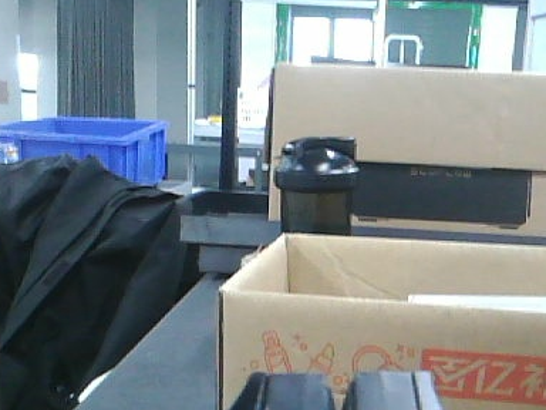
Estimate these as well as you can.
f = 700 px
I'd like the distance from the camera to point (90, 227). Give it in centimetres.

105.9 cm

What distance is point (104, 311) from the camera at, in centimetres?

105.6 cm

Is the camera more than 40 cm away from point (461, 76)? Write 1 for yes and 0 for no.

1

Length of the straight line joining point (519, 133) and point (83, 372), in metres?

0.712 m

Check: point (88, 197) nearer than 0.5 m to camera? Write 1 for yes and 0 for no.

0

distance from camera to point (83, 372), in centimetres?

106.1 cm

